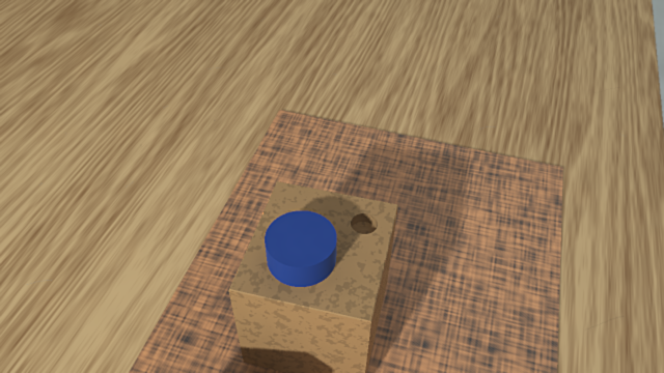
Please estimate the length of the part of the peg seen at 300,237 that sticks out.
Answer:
16 mm
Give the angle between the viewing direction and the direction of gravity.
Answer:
44 deg
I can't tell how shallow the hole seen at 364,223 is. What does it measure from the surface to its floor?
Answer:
7 mm
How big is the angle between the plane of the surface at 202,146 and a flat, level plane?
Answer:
0 deg
